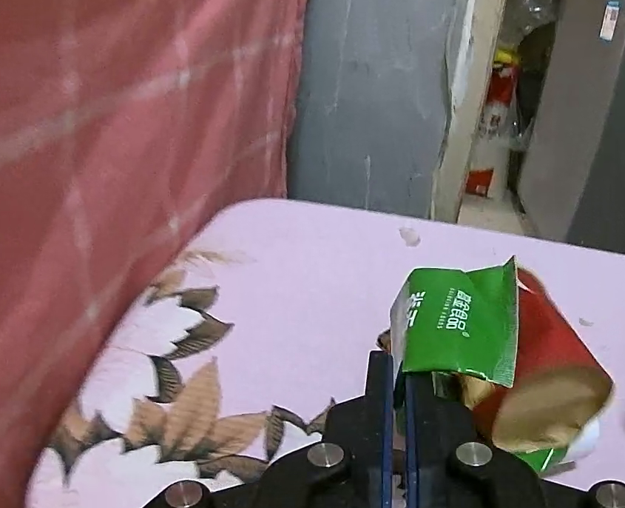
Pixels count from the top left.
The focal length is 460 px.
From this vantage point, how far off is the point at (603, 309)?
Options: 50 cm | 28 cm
28 cm

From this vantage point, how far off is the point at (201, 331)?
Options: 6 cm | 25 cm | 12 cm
25 cm

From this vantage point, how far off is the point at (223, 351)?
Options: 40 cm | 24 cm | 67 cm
24 cm

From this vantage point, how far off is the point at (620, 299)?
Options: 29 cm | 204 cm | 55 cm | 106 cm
29 cm

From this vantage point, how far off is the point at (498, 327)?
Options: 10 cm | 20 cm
10 cm

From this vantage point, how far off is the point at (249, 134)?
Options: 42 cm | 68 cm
42 cm

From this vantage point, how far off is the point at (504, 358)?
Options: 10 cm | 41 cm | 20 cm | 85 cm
10 cm

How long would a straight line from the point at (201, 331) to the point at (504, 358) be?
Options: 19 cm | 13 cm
19 cm

